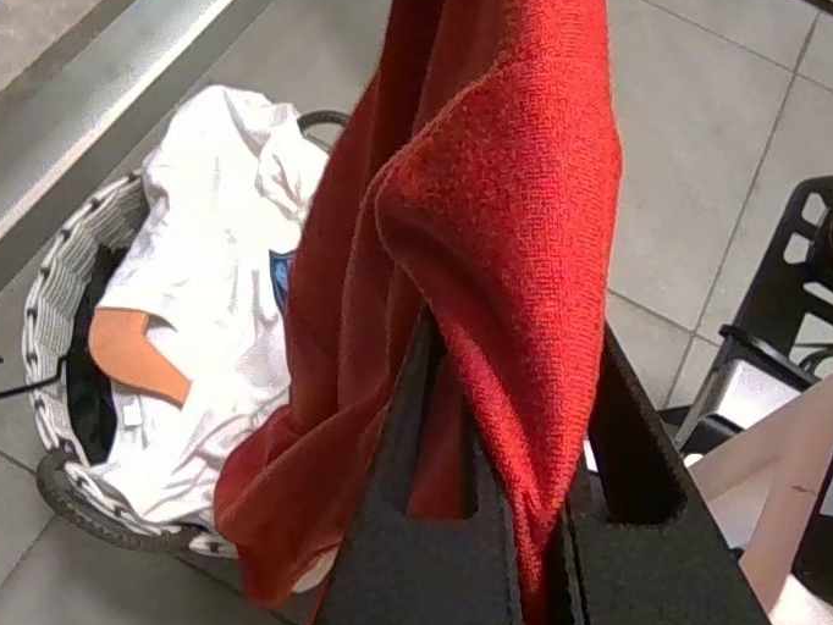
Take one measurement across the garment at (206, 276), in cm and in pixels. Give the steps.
Physical size ≈ 41.3 cm
Edge pixels: (157, 531), (242, 92)
Apparent size = √((242 - 157)² + (531 - 92)²) = 447 px
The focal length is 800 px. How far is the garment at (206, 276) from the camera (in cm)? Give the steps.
Distance from the camera = focal length × physical size / apparent size = 800 × 41.3 / 447 = 73.9 cm
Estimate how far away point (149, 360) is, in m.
0.686
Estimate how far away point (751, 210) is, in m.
1.294
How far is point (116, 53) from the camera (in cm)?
103.2
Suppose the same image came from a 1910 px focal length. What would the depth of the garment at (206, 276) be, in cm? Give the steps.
Distance from the camera = focal length × physical size / apparent size = 1910 × 41.3 / 447 = 176.5 cm
